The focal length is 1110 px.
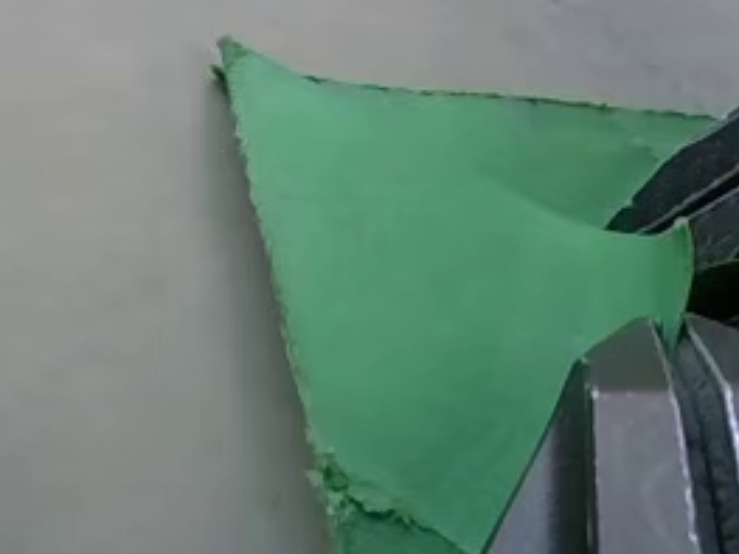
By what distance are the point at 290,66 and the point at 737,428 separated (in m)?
0.08

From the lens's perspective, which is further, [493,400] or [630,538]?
[493,400]

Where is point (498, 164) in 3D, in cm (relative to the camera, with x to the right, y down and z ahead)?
(1.6, -1.4, 13.5)

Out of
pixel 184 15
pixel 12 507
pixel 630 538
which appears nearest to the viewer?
pixel 630 538

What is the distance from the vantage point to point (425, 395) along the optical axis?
0.11 meters

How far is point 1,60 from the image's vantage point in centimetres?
12.7

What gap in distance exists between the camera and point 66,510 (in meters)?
0.10

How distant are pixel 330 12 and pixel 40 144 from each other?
4.1 cm

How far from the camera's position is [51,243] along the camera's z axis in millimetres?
115

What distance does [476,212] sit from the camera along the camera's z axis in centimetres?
12.8

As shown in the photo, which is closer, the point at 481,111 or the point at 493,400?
the point at 493,400

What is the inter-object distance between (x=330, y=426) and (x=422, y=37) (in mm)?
60

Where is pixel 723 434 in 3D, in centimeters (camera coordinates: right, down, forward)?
(2.3, 1.0, 7.0)

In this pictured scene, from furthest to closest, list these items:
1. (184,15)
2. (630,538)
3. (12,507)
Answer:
(184,15)
(12,507)
(630,538)

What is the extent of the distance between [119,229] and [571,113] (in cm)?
6.1

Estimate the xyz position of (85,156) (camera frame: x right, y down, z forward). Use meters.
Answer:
(-0.029, -0.012, 0.122)

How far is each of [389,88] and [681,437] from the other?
0.255 feet

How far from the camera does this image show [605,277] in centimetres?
12.0

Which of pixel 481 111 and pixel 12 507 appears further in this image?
pixel 481 111

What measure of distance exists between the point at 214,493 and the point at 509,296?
3.7cm

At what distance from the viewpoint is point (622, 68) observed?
6.19 inches

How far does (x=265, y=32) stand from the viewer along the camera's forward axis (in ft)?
0.45

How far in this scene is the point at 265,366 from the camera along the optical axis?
110 millimetres
